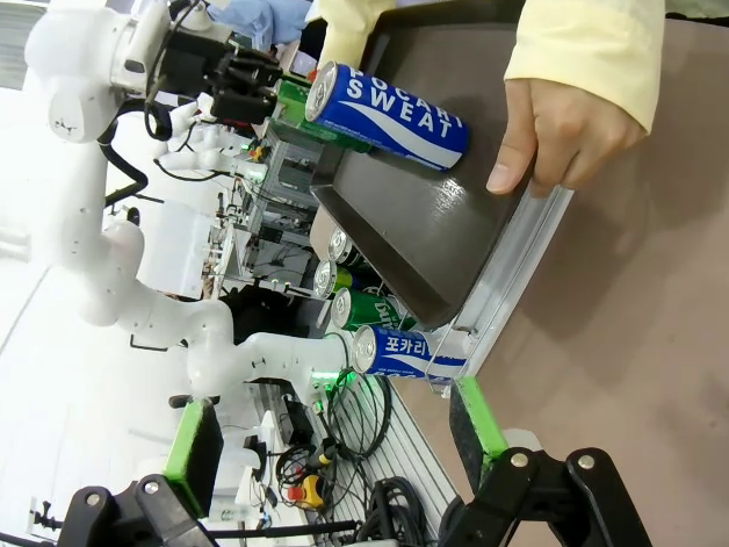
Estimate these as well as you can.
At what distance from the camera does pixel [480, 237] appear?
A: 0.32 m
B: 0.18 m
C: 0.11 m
A
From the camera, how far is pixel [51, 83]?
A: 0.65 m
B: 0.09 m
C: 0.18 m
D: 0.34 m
D
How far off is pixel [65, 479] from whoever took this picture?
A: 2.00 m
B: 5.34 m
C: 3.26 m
A
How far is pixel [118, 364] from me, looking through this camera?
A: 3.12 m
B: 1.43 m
A
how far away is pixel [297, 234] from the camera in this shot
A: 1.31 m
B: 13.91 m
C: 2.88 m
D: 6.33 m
C
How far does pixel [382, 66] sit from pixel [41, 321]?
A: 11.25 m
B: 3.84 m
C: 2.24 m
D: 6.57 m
B
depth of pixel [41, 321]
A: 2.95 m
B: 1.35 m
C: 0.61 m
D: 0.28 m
A
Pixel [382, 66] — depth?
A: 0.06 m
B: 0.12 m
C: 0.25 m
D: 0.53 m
D
